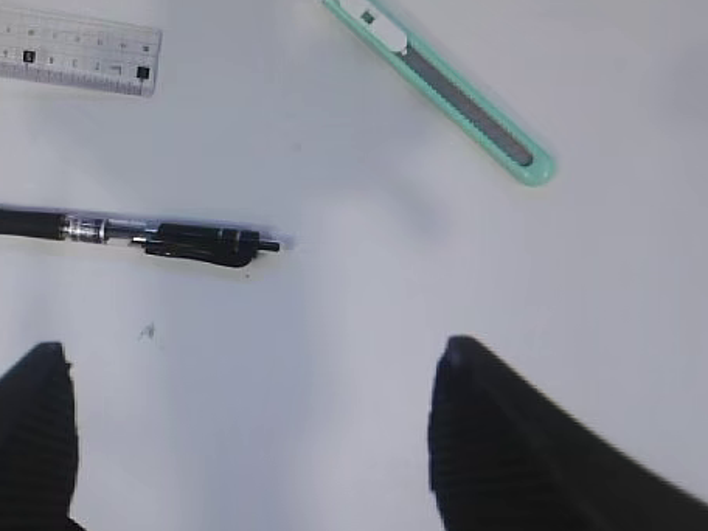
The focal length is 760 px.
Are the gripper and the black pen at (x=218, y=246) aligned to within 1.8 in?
no
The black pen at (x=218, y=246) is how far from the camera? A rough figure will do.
12 in
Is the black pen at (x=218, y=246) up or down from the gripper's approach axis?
down
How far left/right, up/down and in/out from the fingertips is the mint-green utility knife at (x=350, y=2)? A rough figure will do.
right by 2 in; up by 1 in; forward by 8 in
